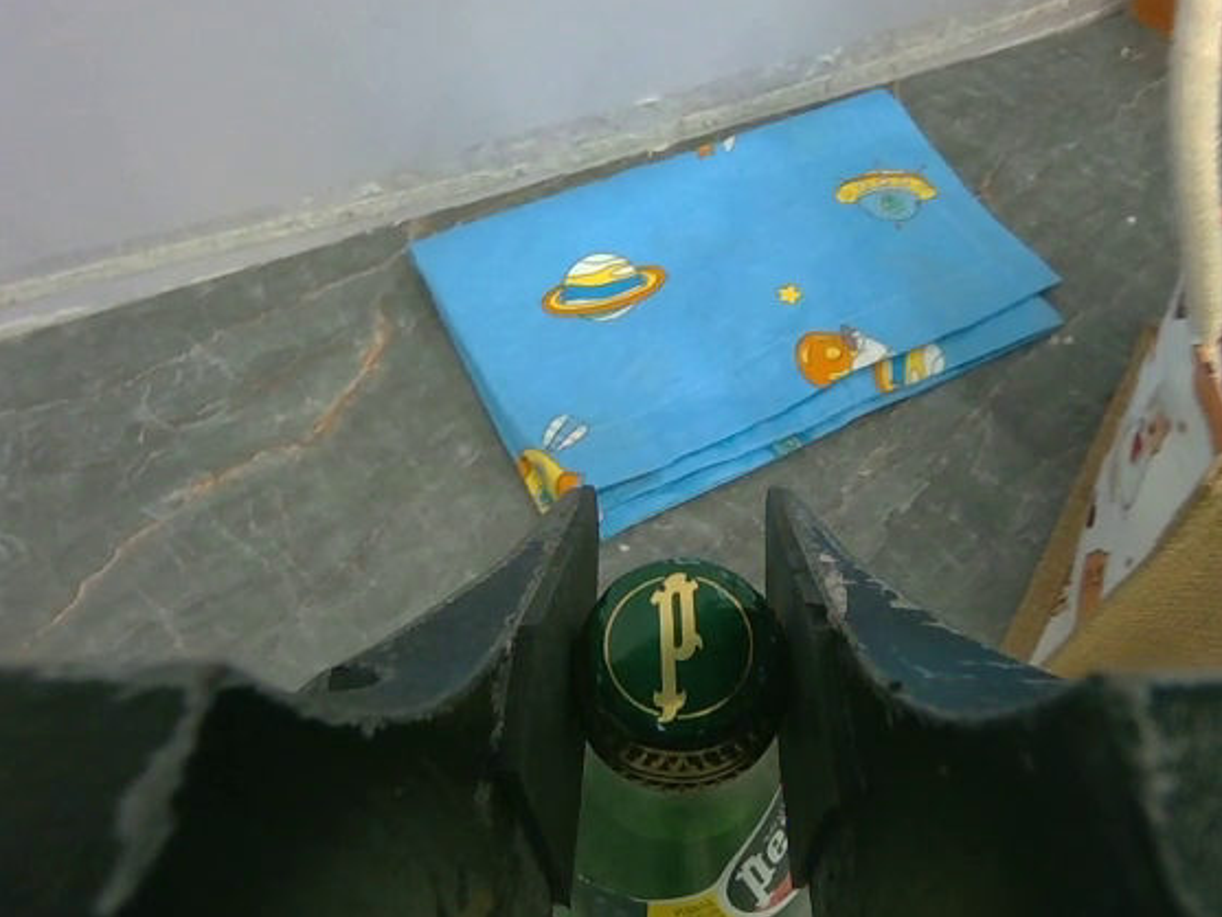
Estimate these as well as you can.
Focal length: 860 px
the dark green cap near [679, 650] width (real) - 18 mm.
sensor-to-canvas bag near [1187, 560] distance - 217 mm.
longest extent of the dark green cap near [679, 650] - 26 mm.
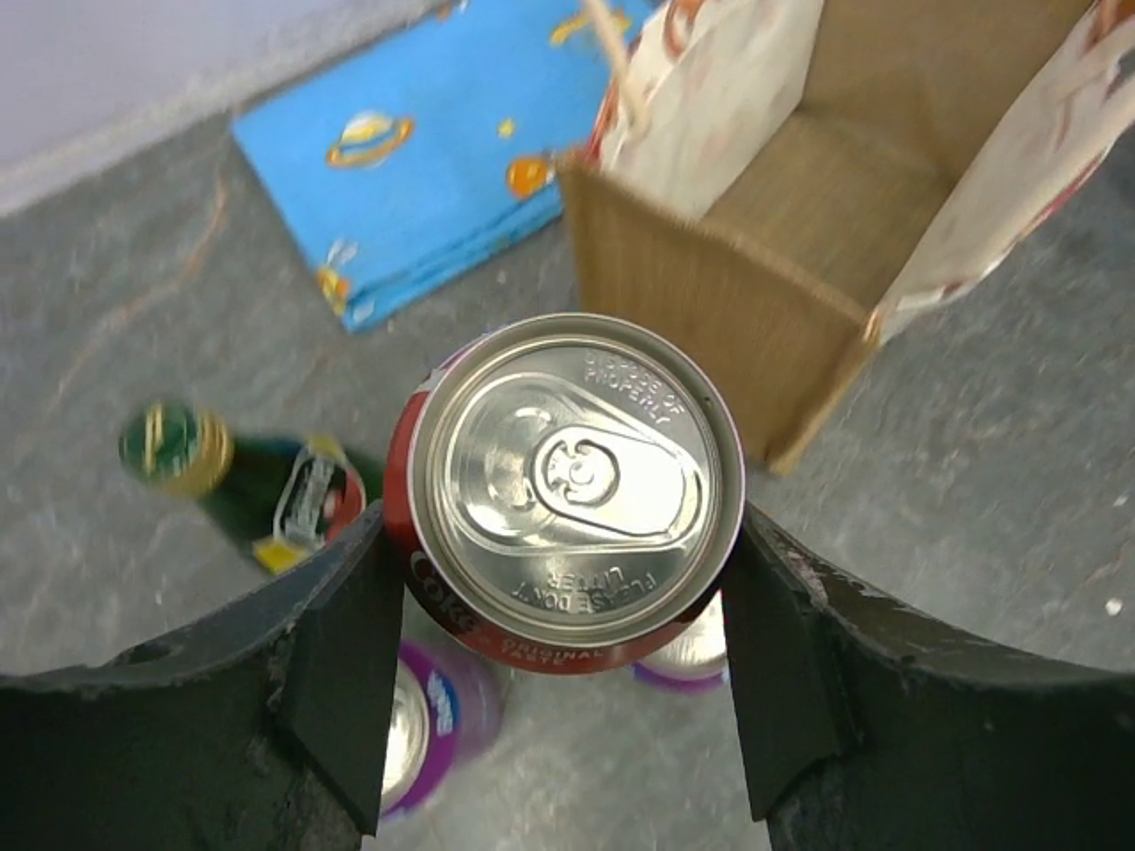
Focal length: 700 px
the beverage near [564, 468] width (real) - 60 mm.
sensor-to-purple-rimmed can near [447, 695] distance - 251 mm.
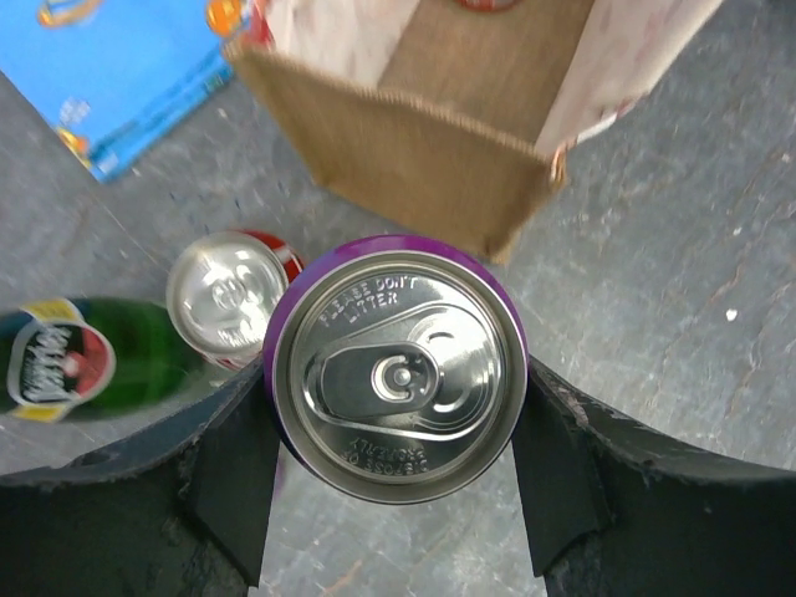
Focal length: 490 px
the purple-rimmed can near [396, 353] width (real) - 56 mm.
sensor-to-canvas bag near [438, 112] distance - 174 mm.
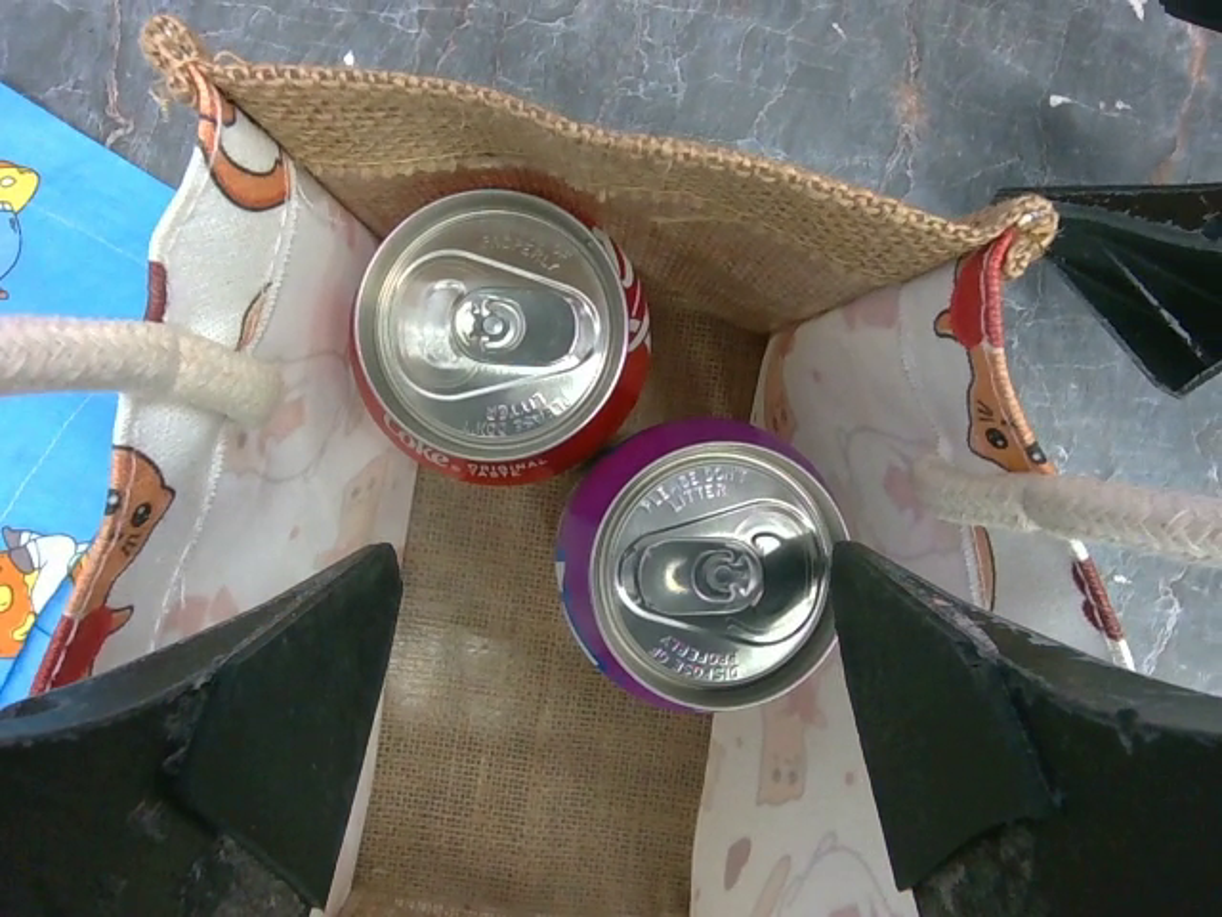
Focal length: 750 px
the red cola can near [503, 314] width (real) - 59 mm.
sensor-to-smaller-looking purple can near [701, 530] distance - 150 mm.
